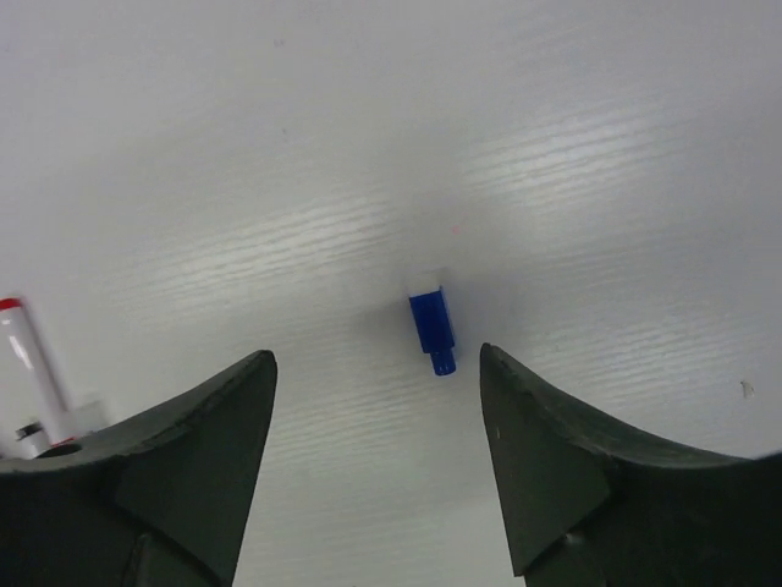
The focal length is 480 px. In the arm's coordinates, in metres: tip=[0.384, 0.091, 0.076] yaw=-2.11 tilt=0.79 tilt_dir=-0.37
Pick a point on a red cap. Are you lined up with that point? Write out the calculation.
Red cap: at (12, 302)
Where the gripper would land if it went straight down: (400, 333)
Offset right in the image: about -0.179 m
Offset up in the image: about 0.012 m
Image right, in the arm's axes = (cos(yaw), sin(yaw)) = (cos(-2.11), sin(-2.11)) = (-0.513, -0.858)
Image up, in the arm's axes = (-sin(yaw), cos(yaw)) = (0.858, -0.513)
Move = offset right * image right + offset up * image up = -0.179 * (-0.513, -0.858) + 0.012 * (0.858, -0.513) = (0.102, 0.147) m
Goal = tip + move = (0.384, 0.091) + (0.102, 0.147) = (0.486, 0.238) m
Length of the move = sqrt(0.102^2 + 0.147^2) = 0.179 m
Lined up (within 0.02 m)? 0.179 >= 0.02, so no
